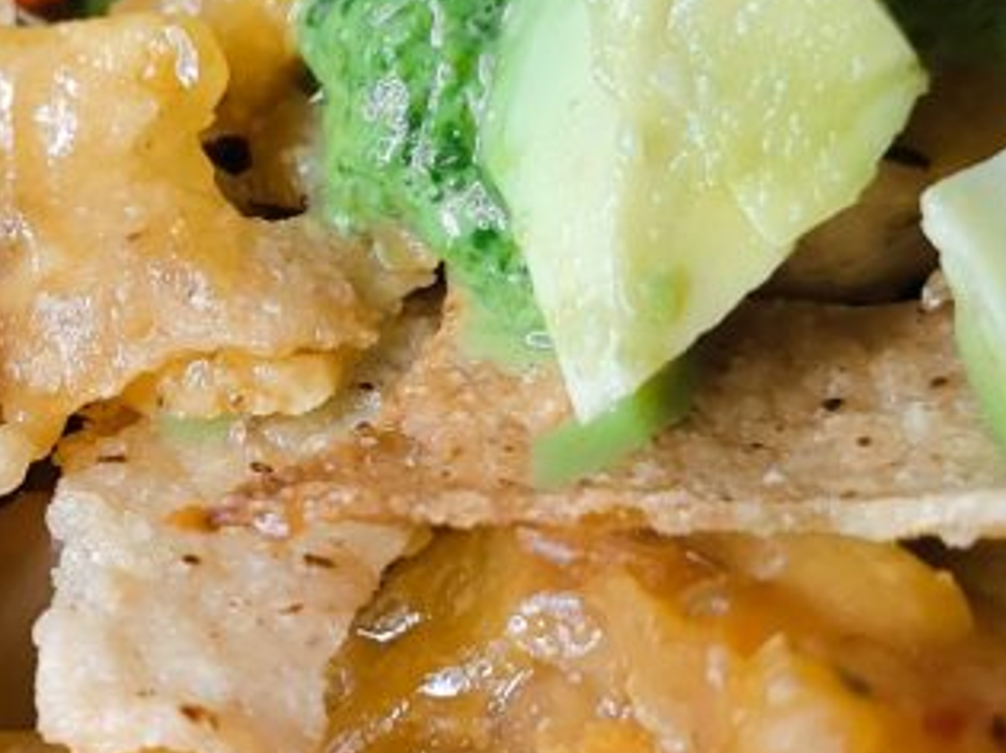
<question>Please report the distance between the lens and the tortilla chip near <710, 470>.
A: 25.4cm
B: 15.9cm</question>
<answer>A</answer>
